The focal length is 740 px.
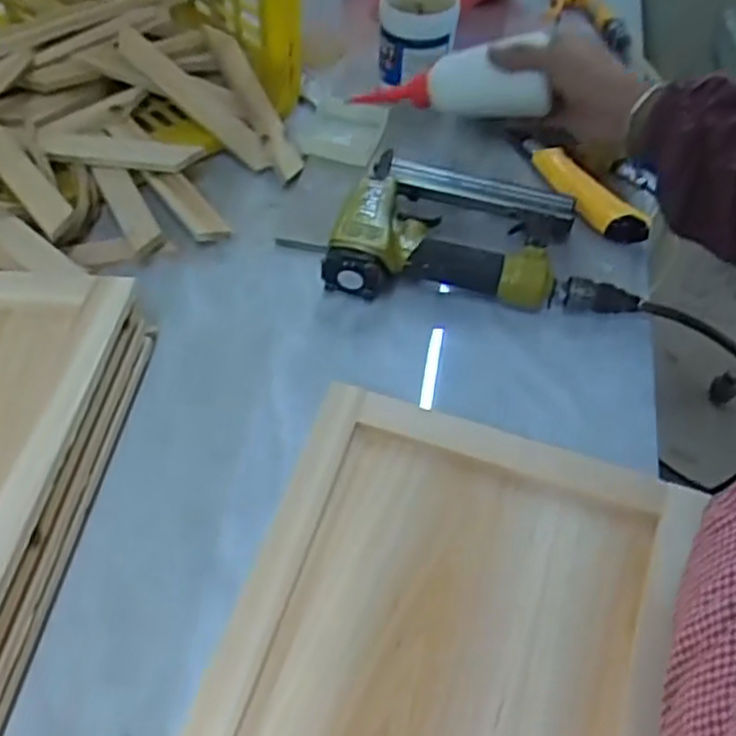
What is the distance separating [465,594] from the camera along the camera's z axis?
0.434 m

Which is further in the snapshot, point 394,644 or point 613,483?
point 613,483

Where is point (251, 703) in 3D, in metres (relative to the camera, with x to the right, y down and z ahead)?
(-0.061, 0.177, 0.391)

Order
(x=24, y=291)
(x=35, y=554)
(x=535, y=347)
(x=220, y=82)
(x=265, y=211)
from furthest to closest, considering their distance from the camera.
(x=220, y=82)
(x=265, y=211)
(x=535, y=347)
(x=24, y=291)
(x=35, y=554)

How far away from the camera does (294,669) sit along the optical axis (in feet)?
1.315

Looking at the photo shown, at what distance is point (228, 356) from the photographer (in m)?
0.576

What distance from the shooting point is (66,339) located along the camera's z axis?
0.475m

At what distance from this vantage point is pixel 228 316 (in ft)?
1.964

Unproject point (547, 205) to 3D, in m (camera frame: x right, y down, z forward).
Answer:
(0.150, -0.135, 0.618)

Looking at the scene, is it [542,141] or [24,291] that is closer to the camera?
[24,291]

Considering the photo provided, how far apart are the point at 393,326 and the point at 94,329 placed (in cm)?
22.3

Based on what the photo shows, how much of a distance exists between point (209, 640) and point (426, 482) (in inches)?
6.38

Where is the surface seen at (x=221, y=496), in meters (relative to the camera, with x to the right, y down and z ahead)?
(-0.096, 0.084, 0.484)

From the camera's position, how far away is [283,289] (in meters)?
0.607

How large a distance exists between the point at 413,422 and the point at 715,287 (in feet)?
4.081

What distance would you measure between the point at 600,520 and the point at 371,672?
0.172 metres

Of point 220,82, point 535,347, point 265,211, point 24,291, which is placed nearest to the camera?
point 24,291

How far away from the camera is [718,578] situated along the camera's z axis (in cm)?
31.7

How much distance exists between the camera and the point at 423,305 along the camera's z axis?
0.587 metres

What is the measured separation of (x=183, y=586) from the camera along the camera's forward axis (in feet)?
1.466

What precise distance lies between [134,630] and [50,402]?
5.68 inches

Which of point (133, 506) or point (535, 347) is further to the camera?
point (535, 347)

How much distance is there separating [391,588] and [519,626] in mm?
76
